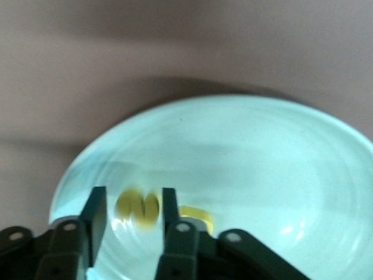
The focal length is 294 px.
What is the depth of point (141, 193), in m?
0.175
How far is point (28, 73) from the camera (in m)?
0.156
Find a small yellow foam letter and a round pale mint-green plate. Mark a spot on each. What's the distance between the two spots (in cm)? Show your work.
Small yellow foam letter: at (138, 210), depth: about 17.1 cm
Round pale mint-green plate: at (304, 166), depth: about 16.7 cm
Offset across the image: about 9.9 cm
Depth offset = 17.1 - 16.7 = 0.4 cm
Total distance = sqrt(offset across the image^2 + depth offset^2) = sqrt(9.9^2 + 0.4^2) = 9.9 cm
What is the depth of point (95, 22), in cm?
14.3
